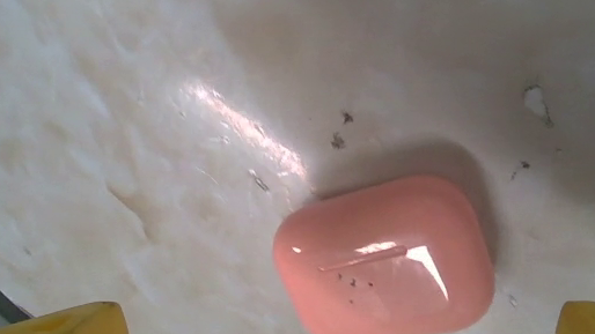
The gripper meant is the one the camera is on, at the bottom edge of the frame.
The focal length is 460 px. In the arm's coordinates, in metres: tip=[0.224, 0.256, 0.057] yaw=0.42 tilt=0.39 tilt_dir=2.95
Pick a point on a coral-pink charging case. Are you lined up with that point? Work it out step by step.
Coral-pink charging case: pixel (383, 259)
Spot straight below the gripper: (375, 264)
Error right in the picture ≈ 0.003 m
Error up in the picture ≈ 0.001 m
Picture right, in the arm's axes = (cos(yaw), sin(yaw)) = (cos(0.42), sin(0.42)) = (0.913, 0.408)
Picture up, in the arm's axes = (-sin(yaw), cos(yaw)) = (-0.408, 0.913)
Move = error right × picture right + error up × picture up = 0.003 × (0.913, 0.408) + 0.001 × (-0.408, 0.913) = (0.002, 0.002) m
Target = tip + move = (0.224, 0.256) + (0.002, 0.002) = (0.226, 0.258) m
Length of the move = √(0.002² + 0.002²) = 0.003 m
Lined up (within 0.02 m)? 0.003 < 0.02, so yes
